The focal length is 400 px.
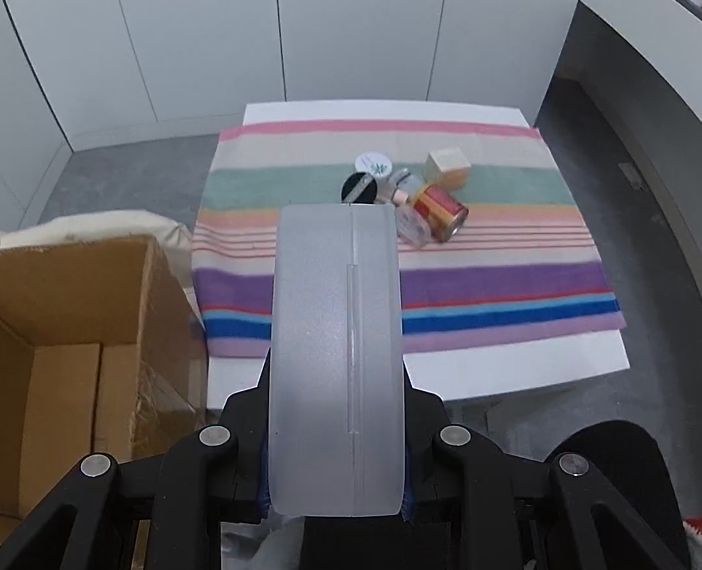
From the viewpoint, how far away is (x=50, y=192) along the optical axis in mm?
1143

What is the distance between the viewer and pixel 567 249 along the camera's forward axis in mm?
539

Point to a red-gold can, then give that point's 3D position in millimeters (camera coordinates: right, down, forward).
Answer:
[440, 210], at (115, -95, 497)

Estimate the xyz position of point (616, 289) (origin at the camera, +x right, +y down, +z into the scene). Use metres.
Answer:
(0.828, 0.027, 1.048)

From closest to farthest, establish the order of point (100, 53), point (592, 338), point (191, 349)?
1. point (191, 349)
2. point (592, 338)
3. point (100, 53)

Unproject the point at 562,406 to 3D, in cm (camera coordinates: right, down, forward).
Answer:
(53.8, 31.4, 87.8)

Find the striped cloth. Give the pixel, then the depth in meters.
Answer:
(496,275), 0.510 meters

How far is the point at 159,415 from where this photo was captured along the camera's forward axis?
0.898 feet

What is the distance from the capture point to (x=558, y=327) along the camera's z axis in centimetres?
47.6

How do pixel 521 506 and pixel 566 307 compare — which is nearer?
pixel 521 506

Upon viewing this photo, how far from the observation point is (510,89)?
117.3 cm

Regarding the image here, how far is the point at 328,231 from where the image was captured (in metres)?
0.095

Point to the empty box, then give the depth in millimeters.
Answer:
(34, 353), 448 millimeters

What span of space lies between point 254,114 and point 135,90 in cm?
76.9

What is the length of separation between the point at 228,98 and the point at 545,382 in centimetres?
121.4

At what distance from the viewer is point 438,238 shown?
521mm

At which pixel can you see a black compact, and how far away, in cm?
[359, 189], 53.8 cm

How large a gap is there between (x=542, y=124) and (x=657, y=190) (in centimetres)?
57.9

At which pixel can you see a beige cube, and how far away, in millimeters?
(446,165), 539 millimeters

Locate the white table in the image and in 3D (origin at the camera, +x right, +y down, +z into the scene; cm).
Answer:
(527, 373), at (21.5, 11.0, 44.4)

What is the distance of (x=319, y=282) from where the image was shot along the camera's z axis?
0.092 metres

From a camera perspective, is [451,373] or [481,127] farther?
[481,127]

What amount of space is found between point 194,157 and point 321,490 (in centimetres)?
135.7
